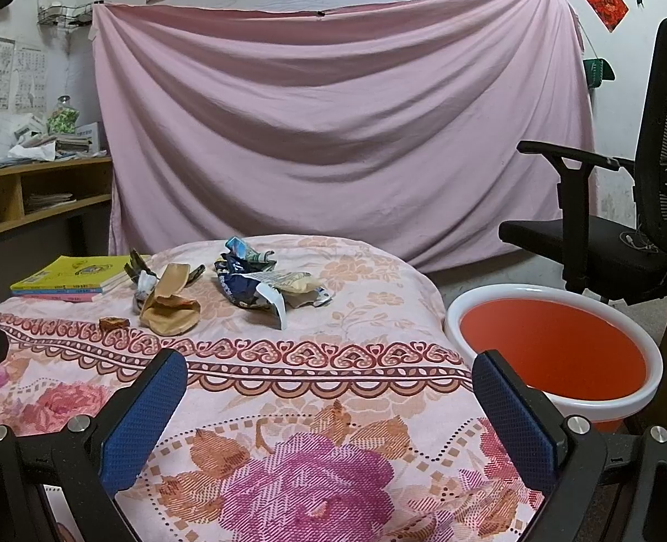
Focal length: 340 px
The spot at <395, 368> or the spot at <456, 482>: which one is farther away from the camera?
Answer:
Farther: the spot at <395, 368>
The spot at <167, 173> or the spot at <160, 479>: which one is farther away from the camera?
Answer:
Farther: the spot at <167, 173>
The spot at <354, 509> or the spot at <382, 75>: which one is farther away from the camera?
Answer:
Farther: the spot at <382, 75>
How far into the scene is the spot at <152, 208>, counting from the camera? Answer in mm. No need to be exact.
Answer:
It's 1024 mm away.
